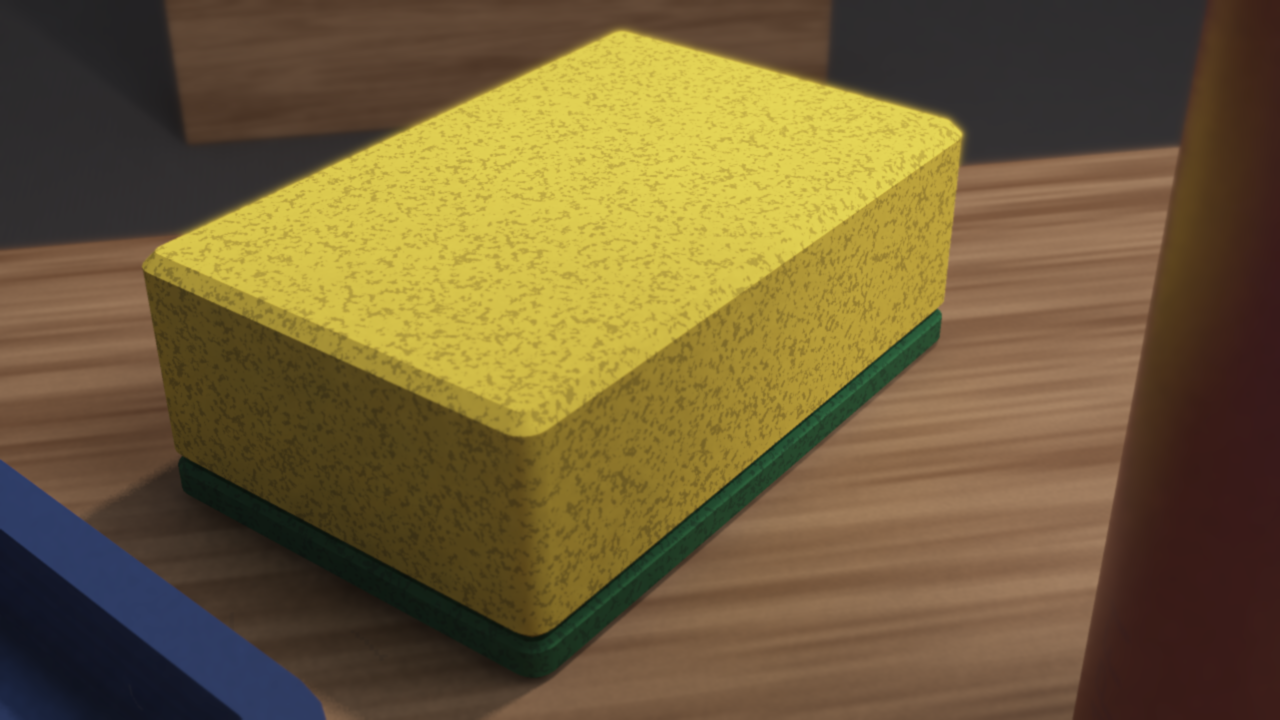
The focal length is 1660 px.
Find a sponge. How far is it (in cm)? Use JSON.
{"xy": [553, 332], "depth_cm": 20.4}
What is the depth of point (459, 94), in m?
2.026
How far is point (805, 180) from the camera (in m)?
0.240
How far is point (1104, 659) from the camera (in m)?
0.164
